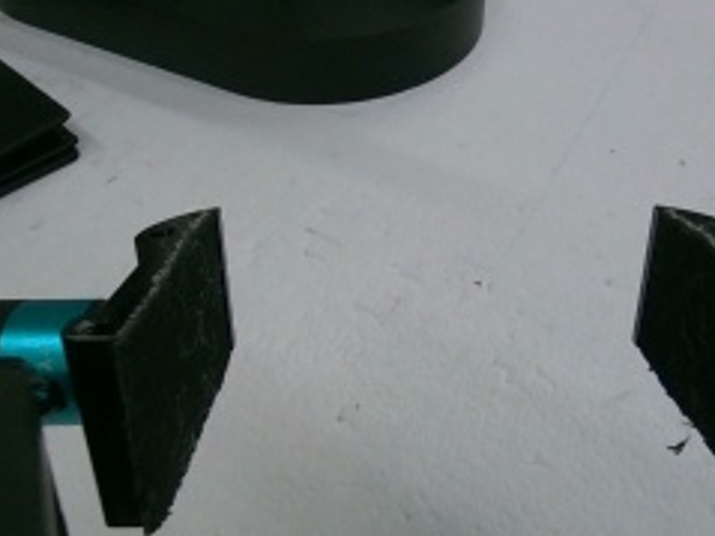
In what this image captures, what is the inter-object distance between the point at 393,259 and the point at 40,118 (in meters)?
0.148

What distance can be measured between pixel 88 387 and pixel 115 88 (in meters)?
0.259

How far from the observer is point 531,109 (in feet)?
0.888

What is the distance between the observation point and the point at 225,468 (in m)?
0.167

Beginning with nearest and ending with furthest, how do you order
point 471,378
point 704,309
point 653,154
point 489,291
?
point 704,309 → point 471,378 → point 489,291 → point 653,154

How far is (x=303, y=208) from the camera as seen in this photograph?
236 mm

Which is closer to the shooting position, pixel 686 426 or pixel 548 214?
pixel 686 426

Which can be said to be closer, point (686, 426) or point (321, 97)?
point (686, 426)

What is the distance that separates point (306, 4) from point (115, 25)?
0.320 ft

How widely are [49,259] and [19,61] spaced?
14.8cm

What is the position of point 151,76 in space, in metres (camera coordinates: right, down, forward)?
(-0.095, -0.088, 0.305)

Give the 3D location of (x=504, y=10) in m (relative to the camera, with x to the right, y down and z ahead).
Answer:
(0.075, -0.132, 0.333)

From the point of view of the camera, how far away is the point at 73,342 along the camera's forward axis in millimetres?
72

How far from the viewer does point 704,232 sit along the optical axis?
9.2cm

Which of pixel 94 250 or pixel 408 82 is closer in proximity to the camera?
pixel 94 250

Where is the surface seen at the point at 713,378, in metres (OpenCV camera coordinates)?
(0.049, 0.015, 0.087)

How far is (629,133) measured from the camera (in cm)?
25.6

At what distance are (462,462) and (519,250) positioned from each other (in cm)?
8.0

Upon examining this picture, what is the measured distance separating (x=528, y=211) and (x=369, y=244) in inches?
2.27

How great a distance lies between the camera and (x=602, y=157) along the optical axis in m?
0.246

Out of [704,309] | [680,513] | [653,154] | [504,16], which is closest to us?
[704,309]

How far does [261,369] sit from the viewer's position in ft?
0.618

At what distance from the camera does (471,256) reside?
0.215 meters
